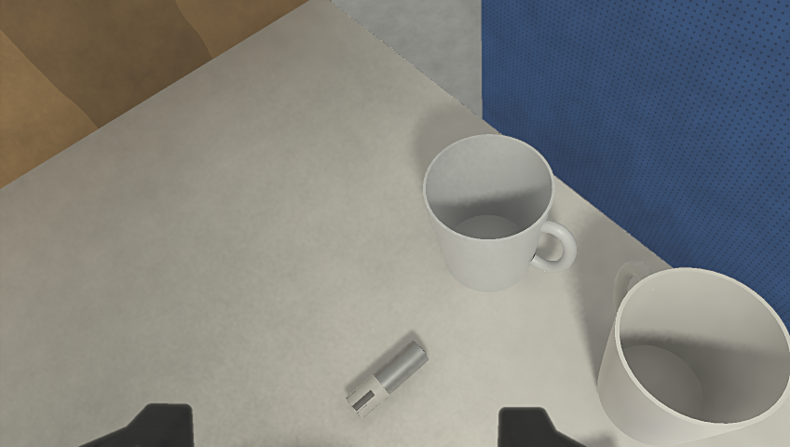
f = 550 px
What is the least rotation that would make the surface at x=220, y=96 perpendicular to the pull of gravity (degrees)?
0 deg
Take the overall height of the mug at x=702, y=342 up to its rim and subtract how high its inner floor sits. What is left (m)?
0.114 m
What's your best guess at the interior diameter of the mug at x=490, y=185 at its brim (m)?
0.092 m
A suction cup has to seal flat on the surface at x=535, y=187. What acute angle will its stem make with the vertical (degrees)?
85 deg
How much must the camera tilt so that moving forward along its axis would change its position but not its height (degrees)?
58 deg
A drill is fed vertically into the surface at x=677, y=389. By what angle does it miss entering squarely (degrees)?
0 deg
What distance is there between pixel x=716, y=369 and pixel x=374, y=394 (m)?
0.248 m
